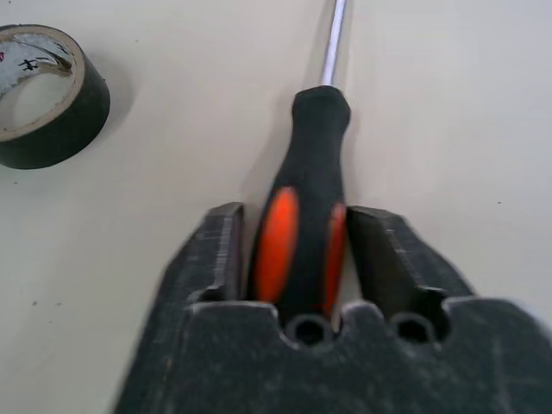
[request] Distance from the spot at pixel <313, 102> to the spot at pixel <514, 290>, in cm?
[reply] approximately 8.5 cm
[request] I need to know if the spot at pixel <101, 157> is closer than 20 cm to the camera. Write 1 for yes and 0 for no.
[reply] 1
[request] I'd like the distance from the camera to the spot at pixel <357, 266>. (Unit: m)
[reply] approximately 0.101 m
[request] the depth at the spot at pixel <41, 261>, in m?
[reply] approximately 0.107 m
